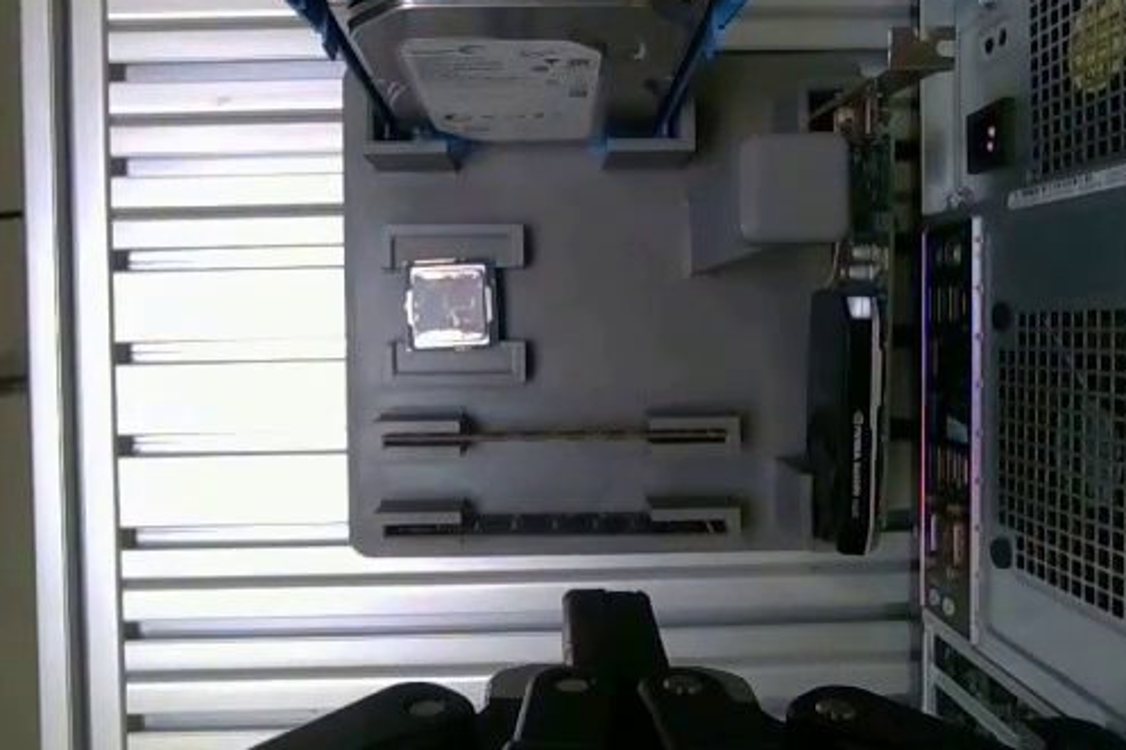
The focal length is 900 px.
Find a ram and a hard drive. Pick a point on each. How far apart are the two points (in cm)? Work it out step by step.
Ram: pixel (565, 520), depth: about 37.1 cm
Hard drive: pixel (501, 62), depth: about 26.8 cm
Gap across the image: about 15.9 cm
Depth gap = 37.1 - 26.8 = 10.3 cm
Distance = sqrt(gap across the image^2 + depth gap^2) = sqrt(15.9^2 + 10.3^2) = 18.9 cm
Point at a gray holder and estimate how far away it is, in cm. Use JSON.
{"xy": [590, 368], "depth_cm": 37.1}
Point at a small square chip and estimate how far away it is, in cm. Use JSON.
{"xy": [449, 307], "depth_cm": 35.9}
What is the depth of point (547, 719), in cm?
10.3
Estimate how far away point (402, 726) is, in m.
0.103
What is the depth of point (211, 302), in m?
0.378
